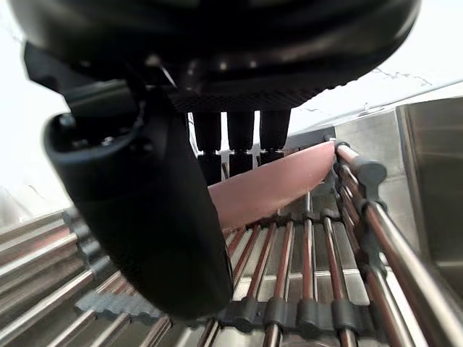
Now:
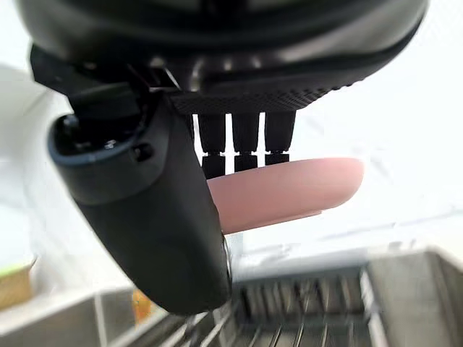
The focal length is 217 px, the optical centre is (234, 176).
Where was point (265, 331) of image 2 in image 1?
hidden
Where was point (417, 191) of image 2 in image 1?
[381, 76]
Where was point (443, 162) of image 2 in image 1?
[409, 41]
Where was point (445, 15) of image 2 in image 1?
out of view
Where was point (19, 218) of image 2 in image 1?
out of view
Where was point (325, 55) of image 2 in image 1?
on the gripper
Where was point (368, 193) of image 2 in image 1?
hidden
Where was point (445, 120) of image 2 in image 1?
out of view
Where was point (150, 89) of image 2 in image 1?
on the gripper
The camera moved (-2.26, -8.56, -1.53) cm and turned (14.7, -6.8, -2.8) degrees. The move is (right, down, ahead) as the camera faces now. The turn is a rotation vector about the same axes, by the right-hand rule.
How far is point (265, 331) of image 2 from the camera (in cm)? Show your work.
In image 1: hidden, so can't triangulate
Depth ≈ 29.2 cm
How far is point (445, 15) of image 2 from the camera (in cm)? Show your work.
In image 1: out of view, so can't triangulate
Depth ≈ 34.6 cm
